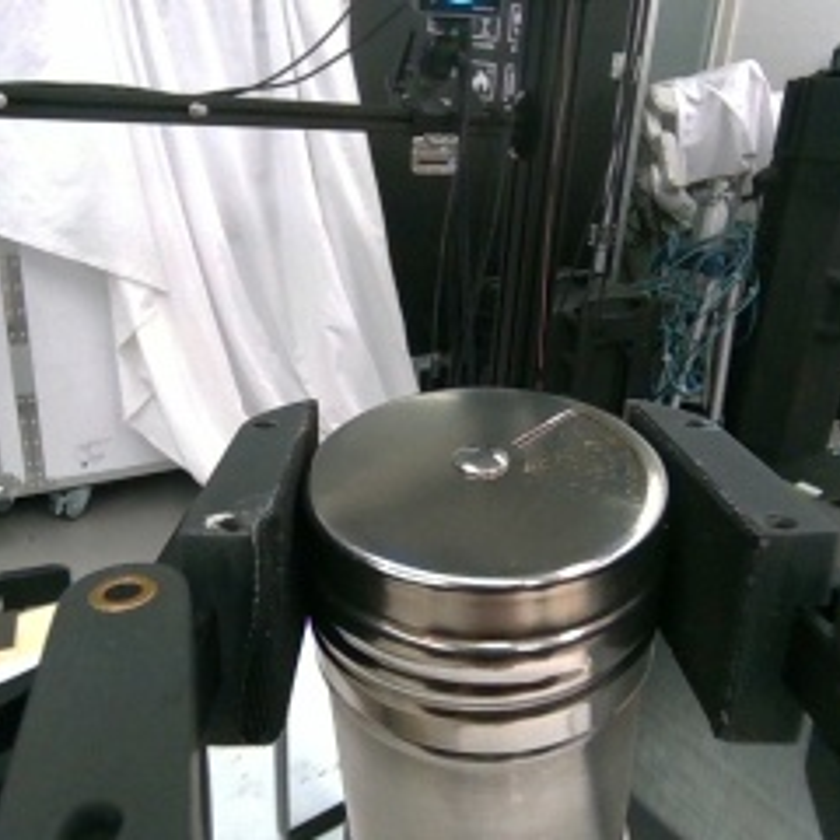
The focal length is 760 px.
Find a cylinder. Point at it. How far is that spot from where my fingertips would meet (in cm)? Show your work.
Where the fingertips would meet: at (462, 462), depth ≈ 11.2 cm
Cylinder: at (488, 491), depth ≈ 8.2 cm
Ahead = object depth - fingertip depth = 8.2 - 11.2 = -3.0 cm
Right of the fingertips ≈ 0.0 cm
Down from the fingertips ≈ 0.1 cm
Distance = sqrt(ahead^2 + right^2 + down^2) = sqrt((-3.0)^2 + 0.0^2 + 0.1^2) = 3.0 cm
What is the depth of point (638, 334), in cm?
209.7
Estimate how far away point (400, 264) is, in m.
2.092
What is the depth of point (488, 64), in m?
1.301
